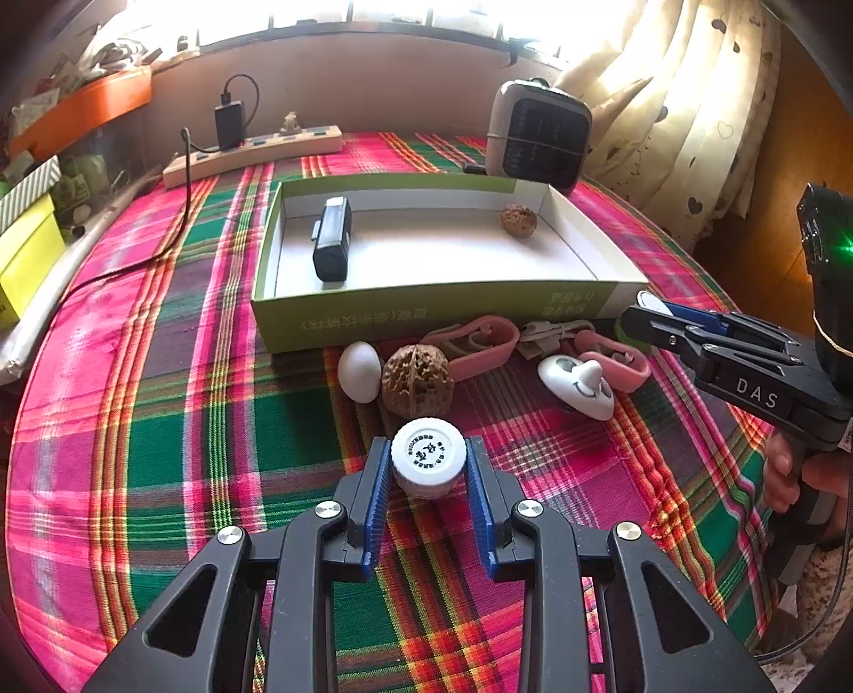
- the walnut located at column 416, row 373 ↔ the white bottle cap located at column 427, row 451 distance: 0.03 m
- the white bottle cap located at column 427, row 451 z-depth: 0.11 m
